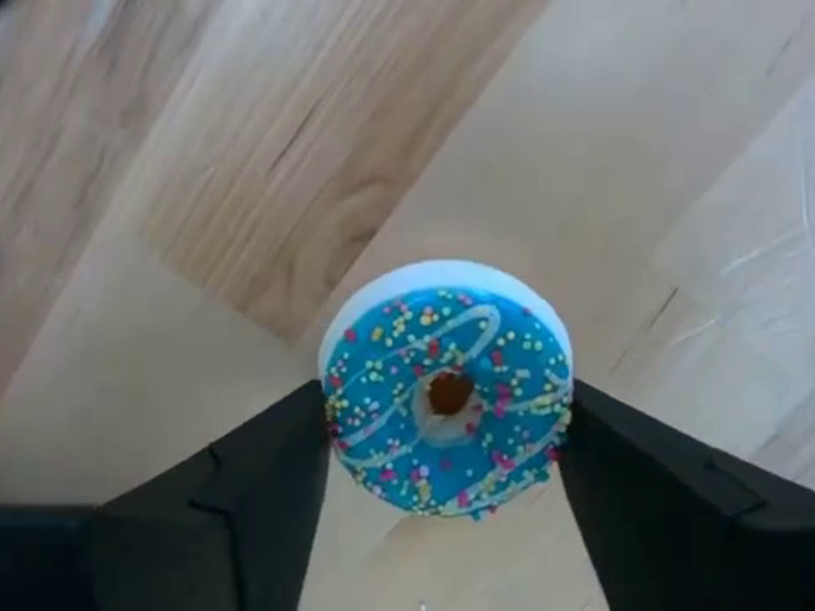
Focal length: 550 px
Can I get the width of the small blue sprinkled donut in inches? Tell me briefly.
=> About 1.6 inches, judging by the image.
What's the camera depth reading for the small blue sprinkled donut in inches? Tell me briefly.
=> 3.5 inches.
